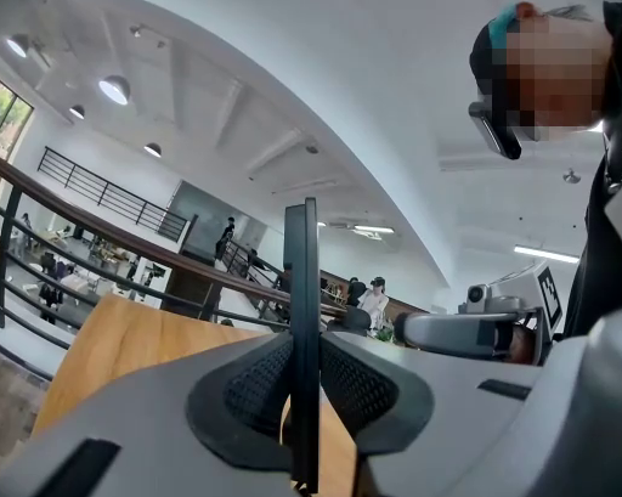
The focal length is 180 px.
Query: Say the depth of the spot at pixel (459,221).
Result: 327 centimetres
Query: How far off is the spot at pixel (459,221) from the spot at pixel (422,249)?
Result: 184 centimetres
Query: For this photo, is the spot at pixel (444,207) or the spot at pixel (202,164) closer to the camera?
Result: the spot at pixel (444,207)
Query: What distance is the spot at pixel (422,249) from the camera at?
Result: 244 centimetres
Query: If I'm looking through this camera, how far away is the spot at pixel (159,232)?
Result: 472 centimetres
Query: What distance is there between the spot at pixel (159,232) and the spot at pixel (194,178)?
Result: 206 centimetres
Query: I want to know how far the spot at pixel (194,178) is from the camera.
Result: 505 centimetres
Query: How far into the scene is the spot at pixel (162,168), counting from the camera?
Result: 444 centimetres
